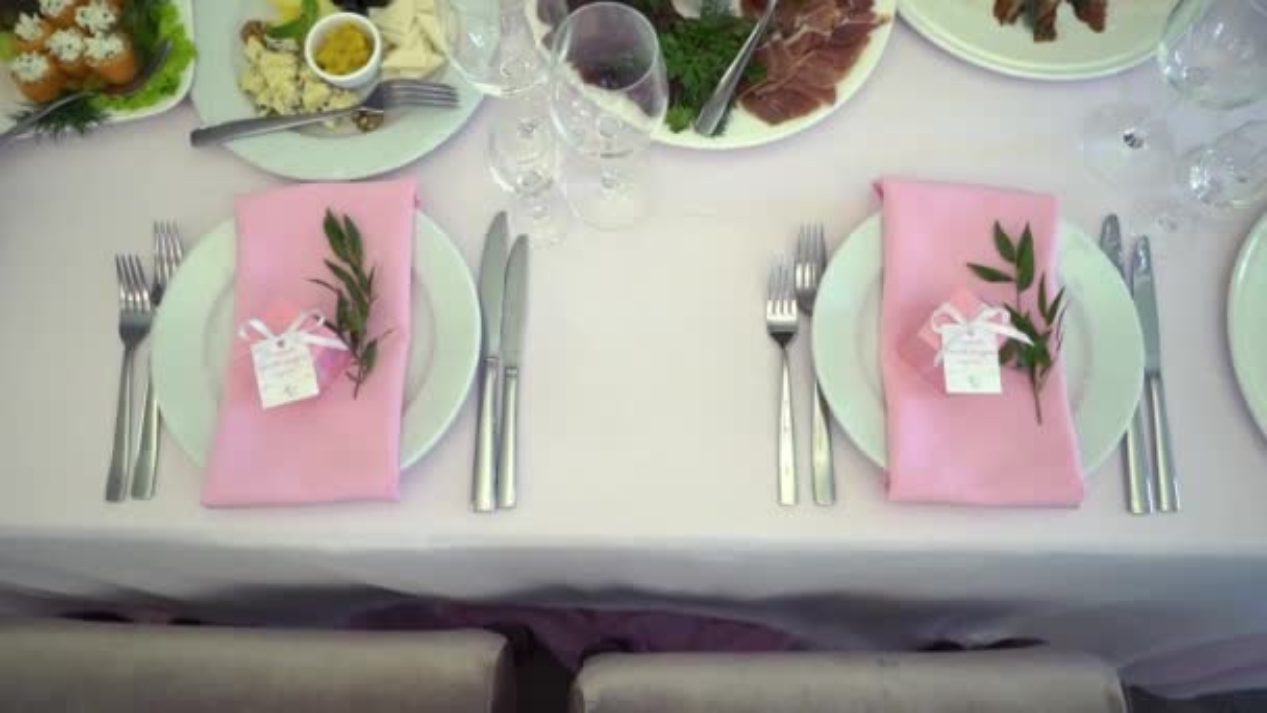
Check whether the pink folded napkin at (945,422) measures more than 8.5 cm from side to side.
Yes.
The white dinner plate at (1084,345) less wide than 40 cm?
Yes.
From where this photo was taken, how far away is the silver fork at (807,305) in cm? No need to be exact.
87 cm.
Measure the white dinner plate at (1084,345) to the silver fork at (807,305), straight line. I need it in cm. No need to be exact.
21 cm.
